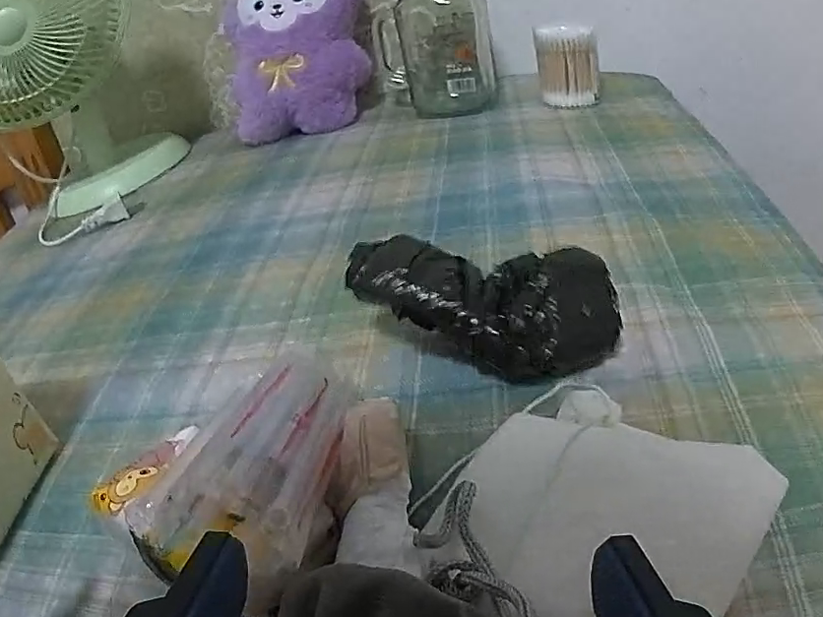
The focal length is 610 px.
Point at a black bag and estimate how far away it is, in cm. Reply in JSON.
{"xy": [492, 303], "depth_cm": 21.4}
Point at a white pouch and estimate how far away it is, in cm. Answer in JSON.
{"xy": [630, 490], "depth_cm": 14.0}
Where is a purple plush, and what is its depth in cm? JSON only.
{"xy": [295, 37], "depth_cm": 47.3}
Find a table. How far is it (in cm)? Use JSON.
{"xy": [768, 264], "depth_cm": 26.0}
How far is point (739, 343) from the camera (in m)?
0.222
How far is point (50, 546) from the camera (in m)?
0.204
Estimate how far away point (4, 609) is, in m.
0.183
